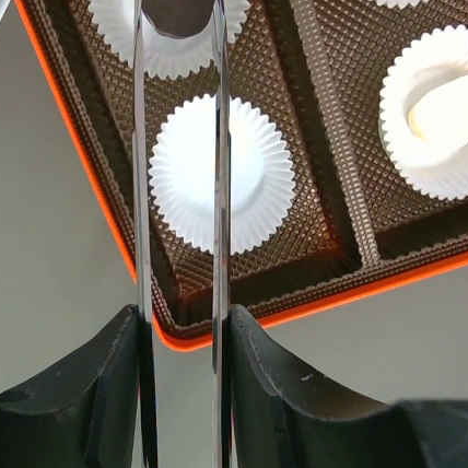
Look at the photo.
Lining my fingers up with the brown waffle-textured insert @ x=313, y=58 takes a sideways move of 2.0 inches right.
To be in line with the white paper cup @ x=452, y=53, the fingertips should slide 4.5 inches right.
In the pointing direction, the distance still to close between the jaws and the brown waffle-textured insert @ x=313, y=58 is 3.7 inches.
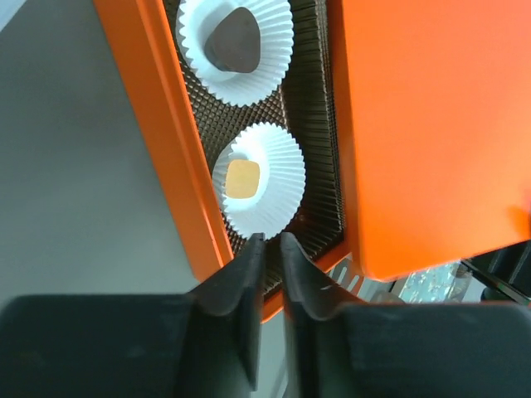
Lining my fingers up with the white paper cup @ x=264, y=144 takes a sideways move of 0.2 inches left.
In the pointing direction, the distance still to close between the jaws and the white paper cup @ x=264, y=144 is 3.0 inches.
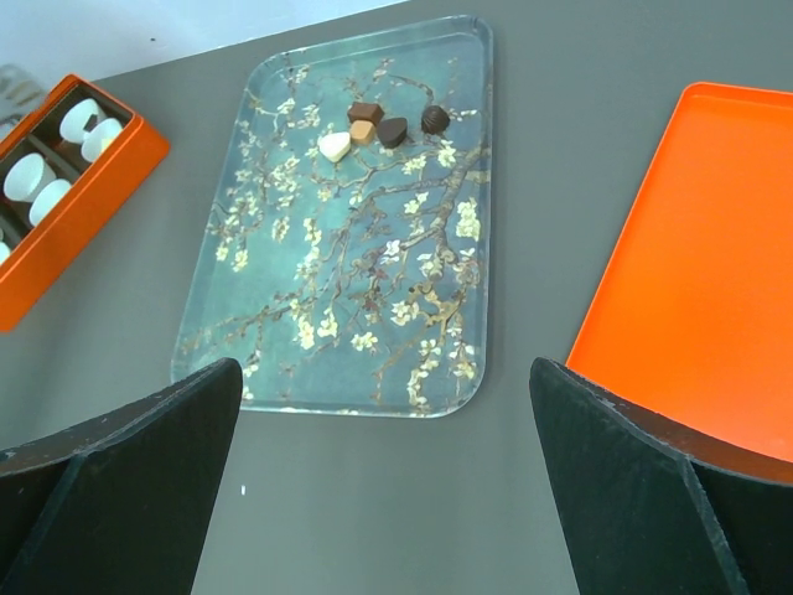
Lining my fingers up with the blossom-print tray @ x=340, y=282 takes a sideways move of 1.9 inches left.
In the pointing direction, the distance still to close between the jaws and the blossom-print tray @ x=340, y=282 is 9.2 inches.
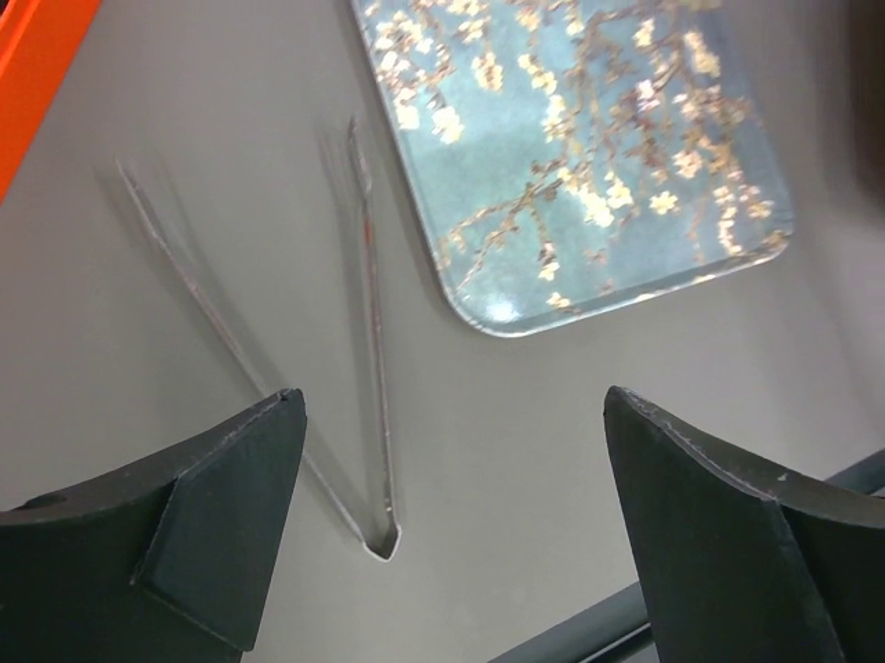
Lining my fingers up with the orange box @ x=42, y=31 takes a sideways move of 8.8 inches left.
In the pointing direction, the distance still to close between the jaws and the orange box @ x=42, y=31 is 8.9 inches.
